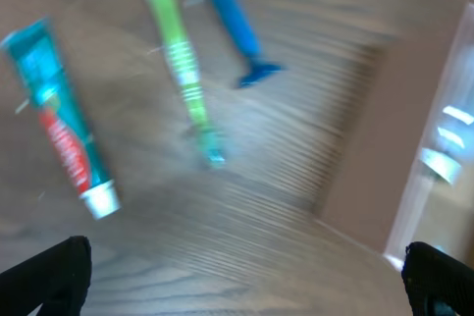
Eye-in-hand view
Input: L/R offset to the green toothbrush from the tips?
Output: 62 millimetres left.
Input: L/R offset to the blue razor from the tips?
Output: 14 millimetres left.
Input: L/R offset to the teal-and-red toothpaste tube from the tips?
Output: 135 millimetres left.
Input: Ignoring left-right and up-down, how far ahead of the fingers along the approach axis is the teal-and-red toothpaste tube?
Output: Still 137 millimetres.
